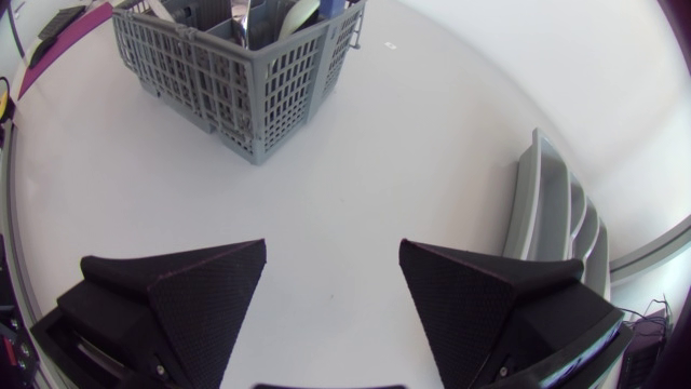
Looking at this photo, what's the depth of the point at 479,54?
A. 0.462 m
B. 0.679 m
A
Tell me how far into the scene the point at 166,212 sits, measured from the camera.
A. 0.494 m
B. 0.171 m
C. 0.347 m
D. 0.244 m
B
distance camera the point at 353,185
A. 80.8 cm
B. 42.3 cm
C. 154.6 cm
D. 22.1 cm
D
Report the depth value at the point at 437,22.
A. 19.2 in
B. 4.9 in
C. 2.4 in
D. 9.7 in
A
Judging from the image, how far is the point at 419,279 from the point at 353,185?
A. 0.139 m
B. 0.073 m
A
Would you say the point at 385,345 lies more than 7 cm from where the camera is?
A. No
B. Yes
B
